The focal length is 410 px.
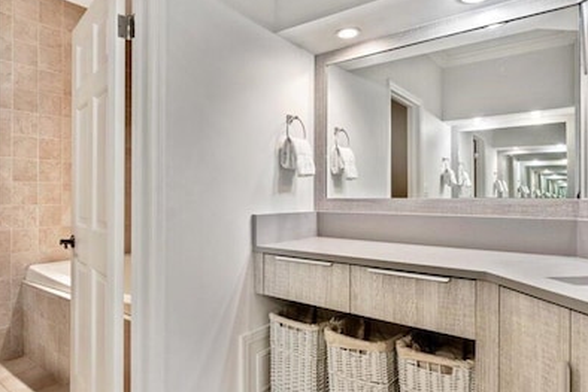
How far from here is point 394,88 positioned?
2240 mm

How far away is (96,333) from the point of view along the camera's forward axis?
1688 millimetres

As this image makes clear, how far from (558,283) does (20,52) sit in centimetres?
334

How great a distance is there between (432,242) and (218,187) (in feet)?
3.59

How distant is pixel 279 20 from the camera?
2.17 metres

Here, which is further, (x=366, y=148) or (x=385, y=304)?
(x=366, y=148)

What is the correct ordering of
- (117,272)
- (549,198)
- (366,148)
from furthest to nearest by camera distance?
1. (366,148)
2. (549,198)
3. (117,272)

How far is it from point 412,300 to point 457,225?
2.02 feet

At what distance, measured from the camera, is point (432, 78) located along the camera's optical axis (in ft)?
6.97

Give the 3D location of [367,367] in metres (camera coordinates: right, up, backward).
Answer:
(0.29, -0.69, -1.69)

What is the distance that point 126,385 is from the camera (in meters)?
1.72

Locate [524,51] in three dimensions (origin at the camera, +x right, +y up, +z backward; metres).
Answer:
(1.02, 0.65, -1.88)

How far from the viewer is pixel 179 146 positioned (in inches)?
62.9

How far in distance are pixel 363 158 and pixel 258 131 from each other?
66cm

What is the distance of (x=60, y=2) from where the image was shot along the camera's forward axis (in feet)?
9.79

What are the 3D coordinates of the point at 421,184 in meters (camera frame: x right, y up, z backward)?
(0.65, 0.06, -2.15)

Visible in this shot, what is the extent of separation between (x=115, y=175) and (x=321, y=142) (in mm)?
1244

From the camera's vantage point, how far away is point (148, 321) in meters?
1.50

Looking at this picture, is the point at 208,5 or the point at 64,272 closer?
the point at 208,5

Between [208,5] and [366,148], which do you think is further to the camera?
[366,148]

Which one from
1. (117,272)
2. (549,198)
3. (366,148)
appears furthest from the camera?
(366,148)

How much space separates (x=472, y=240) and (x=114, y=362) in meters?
1.64

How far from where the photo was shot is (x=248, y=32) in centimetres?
194
